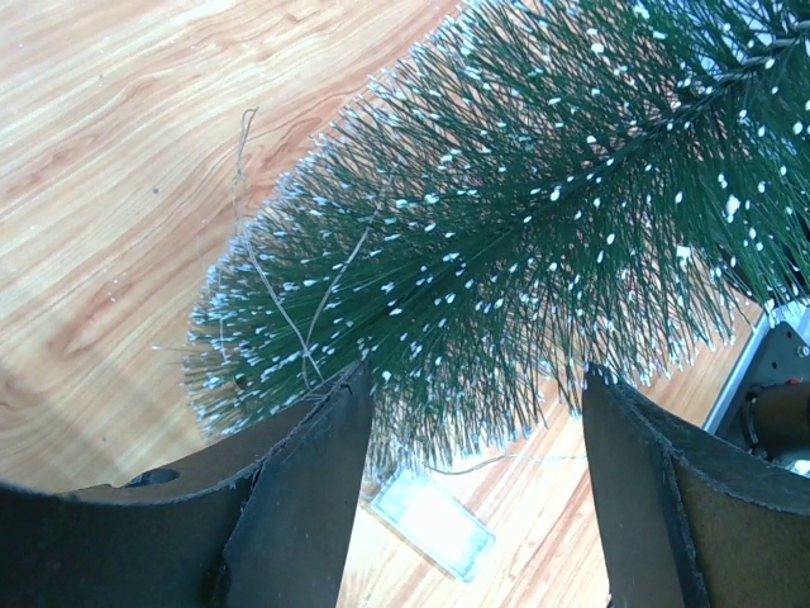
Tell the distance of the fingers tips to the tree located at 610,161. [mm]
65
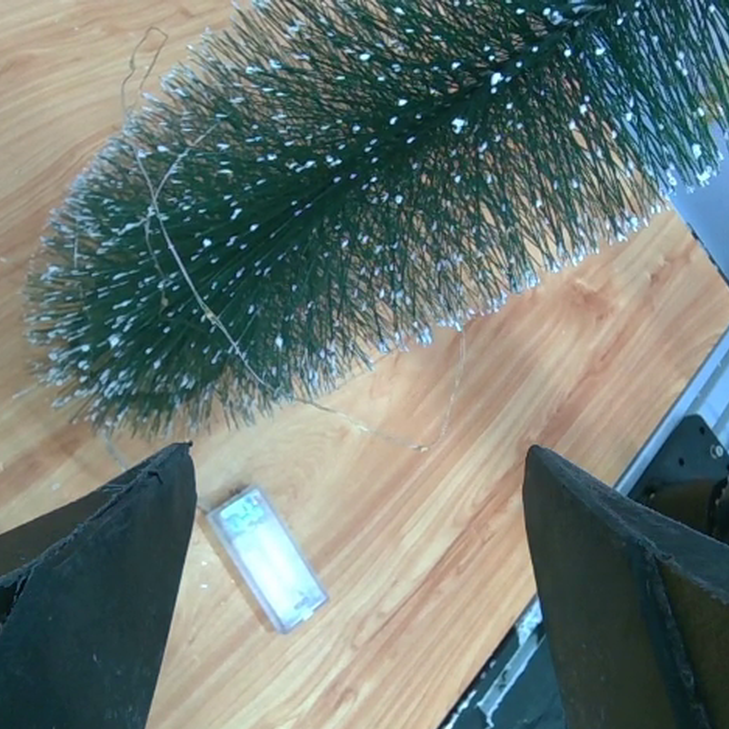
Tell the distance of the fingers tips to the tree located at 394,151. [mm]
82
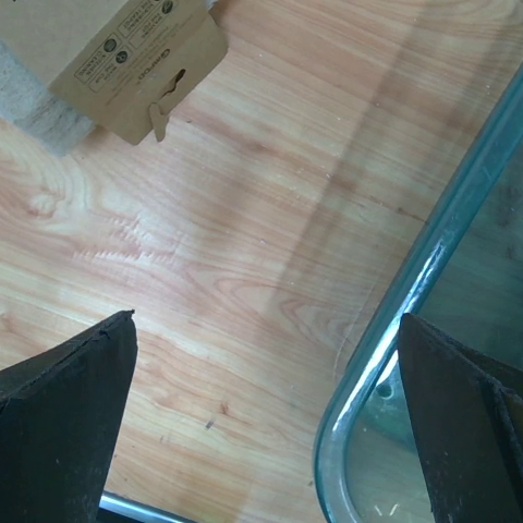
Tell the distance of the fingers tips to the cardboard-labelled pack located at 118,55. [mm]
134
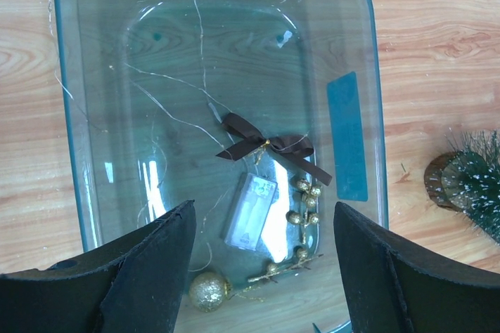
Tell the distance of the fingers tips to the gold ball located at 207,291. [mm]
177
